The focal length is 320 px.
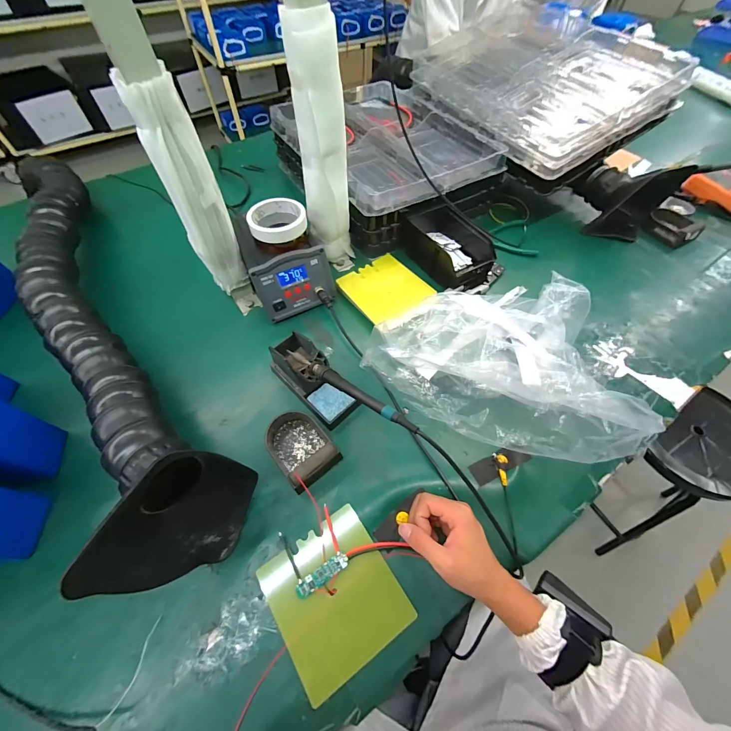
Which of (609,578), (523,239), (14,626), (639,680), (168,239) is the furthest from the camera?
(609,578)

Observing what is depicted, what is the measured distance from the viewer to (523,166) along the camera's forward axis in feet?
2.250

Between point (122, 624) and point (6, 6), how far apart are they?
272.4 centimetres

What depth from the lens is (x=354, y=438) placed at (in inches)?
18.82

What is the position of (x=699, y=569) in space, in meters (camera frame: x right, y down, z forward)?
(1.125, 0.688, 1.086)

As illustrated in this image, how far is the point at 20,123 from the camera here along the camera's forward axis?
1710mm

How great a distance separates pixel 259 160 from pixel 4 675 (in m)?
1.119

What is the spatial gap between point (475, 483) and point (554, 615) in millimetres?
150

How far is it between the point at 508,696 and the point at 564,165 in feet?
2.923

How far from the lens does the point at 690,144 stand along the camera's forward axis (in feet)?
4.534

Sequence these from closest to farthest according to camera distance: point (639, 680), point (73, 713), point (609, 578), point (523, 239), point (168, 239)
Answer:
point (639, 680) < point (73, 713) < point (523, 239) < point (168, 239) < point (609, 578)

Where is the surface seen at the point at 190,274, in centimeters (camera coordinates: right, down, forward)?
(-55.5, -28.9, 102.4)

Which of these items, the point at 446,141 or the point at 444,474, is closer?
the point at 444,474

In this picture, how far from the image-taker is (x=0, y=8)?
4.954 ft

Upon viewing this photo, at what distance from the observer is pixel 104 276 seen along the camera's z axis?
0.788 m

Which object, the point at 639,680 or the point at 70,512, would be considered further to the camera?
the point at 70,512

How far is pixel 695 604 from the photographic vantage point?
1040mm

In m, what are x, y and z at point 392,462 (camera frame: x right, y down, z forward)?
(0.039, 0.139, 0.465)

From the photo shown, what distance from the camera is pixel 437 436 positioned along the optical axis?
1.539 ft

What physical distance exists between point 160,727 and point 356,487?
0.303 metres

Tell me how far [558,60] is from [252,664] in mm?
1229

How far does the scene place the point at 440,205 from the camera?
654mm

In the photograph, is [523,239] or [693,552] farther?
[693,552]
